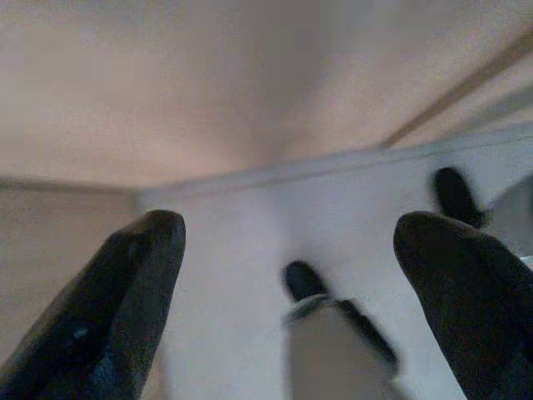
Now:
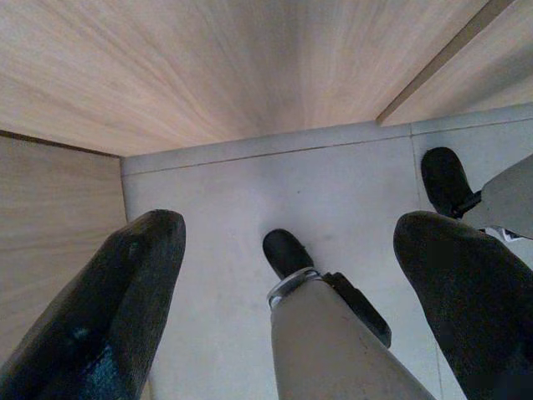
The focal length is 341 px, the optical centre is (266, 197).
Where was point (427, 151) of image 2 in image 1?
[435, 171]
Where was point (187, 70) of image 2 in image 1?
[211, 121]
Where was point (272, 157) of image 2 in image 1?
[283, 184]
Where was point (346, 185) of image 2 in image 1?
[358, 208]
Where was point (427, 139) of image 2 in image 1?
[435, 159]
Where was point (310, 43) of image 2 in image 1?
[330, 92]
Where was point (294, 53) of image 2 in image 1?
[315, 99]
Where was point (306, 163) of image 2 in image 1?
[317, 188]
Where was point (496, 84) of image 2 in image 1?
[503, 109]
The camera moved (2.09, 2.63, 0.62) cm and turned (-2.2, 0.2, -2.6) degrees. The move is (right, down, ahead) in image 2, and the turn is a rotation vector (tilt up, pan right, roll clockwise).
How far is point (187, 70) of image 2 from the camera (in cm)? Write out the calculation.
Same point in image 1: (211, 121)
Lens distortion: small
With the camera's turn undone = (211, 121) rotated by (2.2, -0.2, 2.6) degrees = (213, 105)
Disparity in y = 105 - 70 = 35 px
Pixels from centre = 105 - 197 = -92 px
Depth = (focal length × move down - pixels from centre × move ahead) / disparity = (341 × 2.63 - (-92) × 0.62) / 35 = (896.83 - (-57.04)) / 35 = 953.87 / 35 = 27.3 cm
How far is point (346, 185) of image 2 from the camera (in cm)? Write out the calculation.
Same point in image 1: (358, 208)
Lens distortion: small
With the camera's turn undone = (358, 208) rotated by (2.2, -0.2, 2.6) degrees = (356, 199)
Disparity in y = 199 - 185 = 14 px
Pixels from centre = 199 - 197 = 2 px
Depth = (focal length × move down - pixels from centre × move ahead) / disparity = (341 × 2.63 - 2 × 0.62) / 14 = (896.83 - 1.24) / 14 = 895.59 / 14 = 64.0 cm
